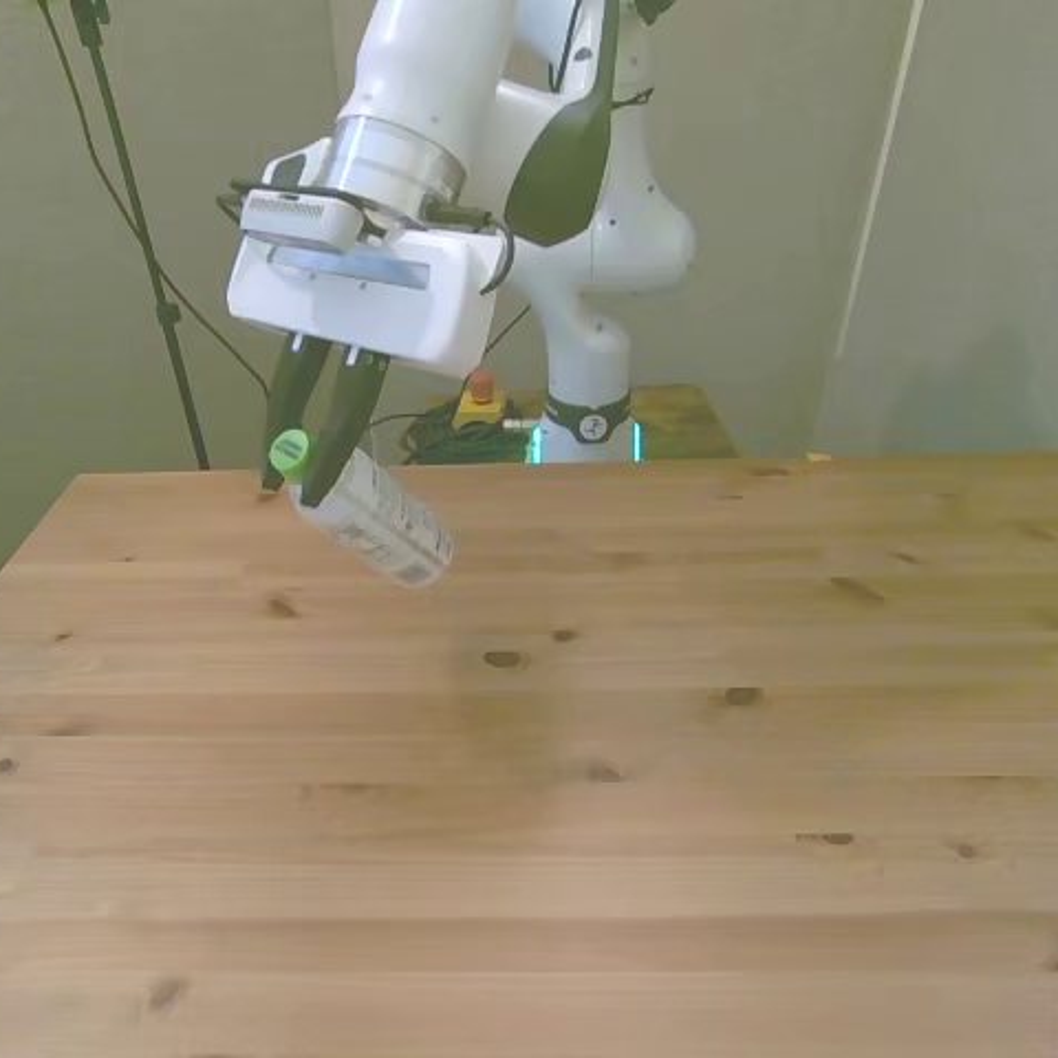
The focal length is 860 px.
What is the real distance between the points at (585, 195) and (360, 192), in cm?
17.4
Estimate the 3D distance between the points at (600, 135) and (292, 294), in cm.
23.8
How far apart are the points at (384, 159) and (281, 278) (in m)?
0.106
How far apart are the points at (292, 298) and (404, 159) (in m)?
0.112
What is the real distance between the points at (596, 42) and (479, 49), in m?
0.181
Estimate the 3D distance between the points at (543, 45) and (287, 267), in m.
0.325
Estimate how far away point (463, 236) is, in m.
0.479
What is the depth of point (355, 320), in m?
0.512
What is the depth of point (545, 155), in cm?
57.3
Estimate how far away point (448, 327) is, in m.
0.474
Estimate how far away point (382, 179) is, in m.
0.495
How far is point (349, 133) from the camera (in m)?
0.501
